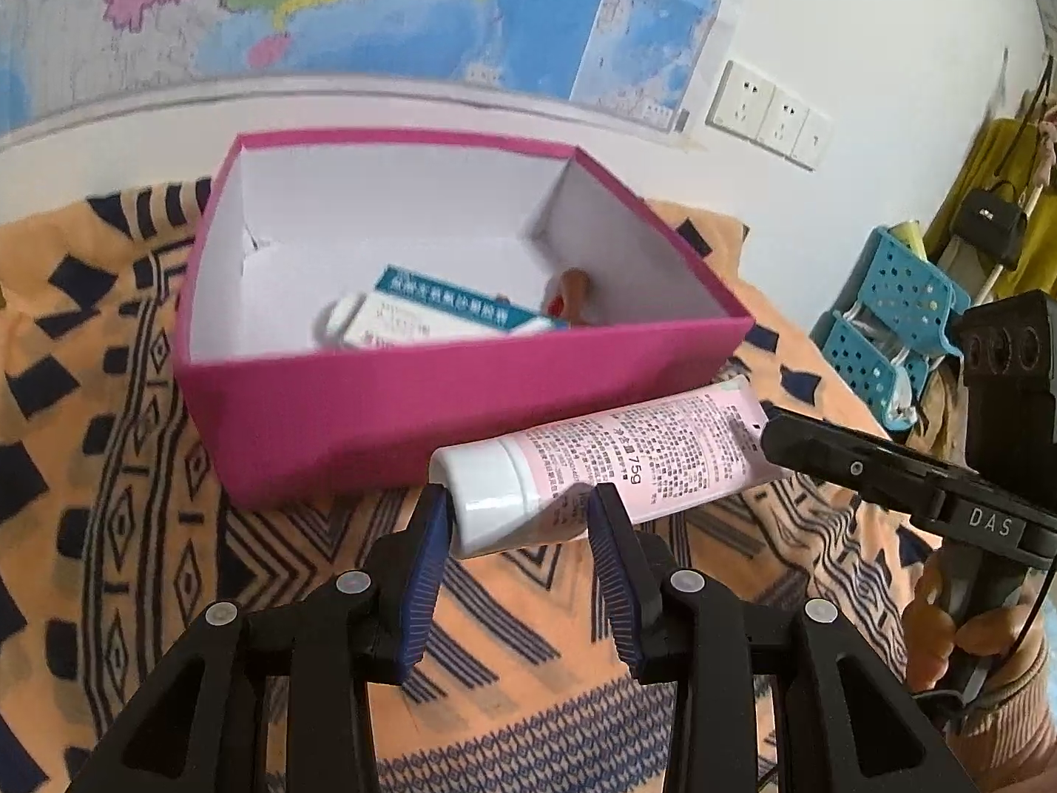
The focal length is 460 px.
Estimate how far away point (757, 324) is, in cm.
47.7
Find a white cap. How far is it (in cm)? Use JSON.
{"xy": [481, 474], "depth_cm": 12.1}
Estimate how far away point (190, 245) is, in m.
0.304
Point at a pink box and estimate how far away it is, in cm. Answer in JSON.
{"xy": [308, 214], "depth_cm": 32.5}
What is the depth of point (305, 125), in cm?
31.0
